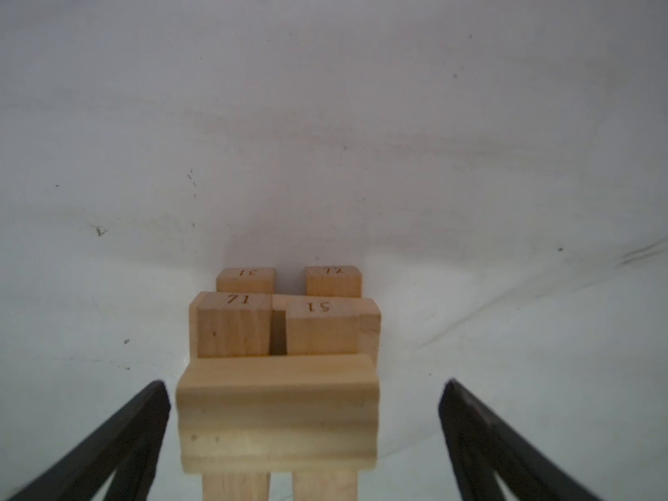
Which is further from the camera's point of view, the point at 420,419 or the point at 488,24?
the point at 420,419

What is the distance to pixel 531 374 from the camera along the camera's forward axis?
16.3 cm

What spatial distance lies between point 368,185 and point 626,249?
0.431 ft

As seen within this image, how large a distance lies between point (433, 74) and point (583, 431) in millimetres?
196

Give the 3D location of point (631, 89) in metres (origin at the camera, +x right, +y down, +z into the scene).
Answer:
(0.130, -0.067, 0.137)

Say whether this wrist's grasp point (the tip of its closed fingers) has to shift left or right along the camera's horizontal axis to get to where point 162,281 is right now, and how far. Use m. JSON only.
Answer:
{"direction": "left", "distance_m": 0.070}

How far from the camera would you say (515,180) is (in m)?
0.139

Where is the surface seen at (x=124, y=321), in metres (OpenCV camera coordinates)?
(-0.103, 0.033, 0.128)

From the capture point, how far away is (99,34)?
101 mm

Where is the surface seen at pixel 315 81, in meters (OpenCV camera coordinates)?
(-0.009, -0.068, 0.117)

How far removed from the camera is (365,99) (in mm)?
122

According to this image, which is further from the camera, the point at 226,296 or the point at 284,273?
the point at 284,273

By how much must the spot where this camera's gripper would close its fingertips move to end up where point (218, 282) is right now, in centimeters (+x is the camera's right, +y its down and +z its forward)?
(-3.7, -3.3, 1.9)

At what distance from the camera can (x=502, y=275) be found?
148 millimetres

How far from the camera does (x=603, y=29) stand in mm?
130

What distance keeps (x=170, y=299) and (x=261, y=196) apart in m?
0.065

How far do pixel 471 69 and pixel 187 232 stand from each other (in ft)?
0.469

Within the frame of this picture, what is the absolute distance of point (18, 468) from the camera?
0.449ft

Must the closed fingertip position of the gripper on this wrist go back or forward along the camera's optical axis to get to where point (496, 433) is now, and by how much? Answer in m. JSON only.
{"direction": "back", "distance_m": 0.019}

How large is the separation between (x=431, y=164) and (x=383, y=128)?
27 millimetres

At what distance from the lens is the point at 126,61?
0.343ft

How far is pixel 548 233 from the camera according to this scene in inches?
5.77

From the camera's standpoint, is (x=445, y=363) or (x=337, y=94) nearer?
(x=337, y=94)

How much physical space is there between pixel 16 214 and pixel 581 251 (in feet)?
0.872

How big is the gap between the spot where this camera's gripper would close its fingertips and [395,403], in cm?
8.1
